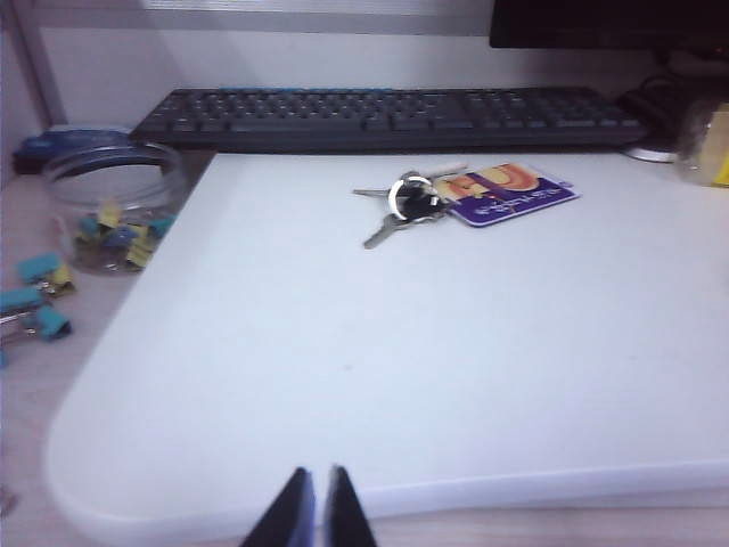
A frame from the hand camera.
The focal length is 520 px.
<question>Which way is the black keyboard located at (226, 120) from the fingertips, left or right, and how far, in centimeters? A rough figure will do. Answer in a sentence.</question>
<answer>To be in line with the black keyboard, the fingertips should slide 12cm left.</answer>
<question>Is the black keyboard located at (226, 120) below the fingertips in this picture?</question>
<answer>No.</answer>
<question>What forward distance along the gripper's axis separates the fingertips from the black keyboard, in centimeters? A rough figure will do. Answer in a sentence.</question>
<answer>Only counting the approach direction, the black keyboard is forward of the fingertip plane by 39cm.</answer>
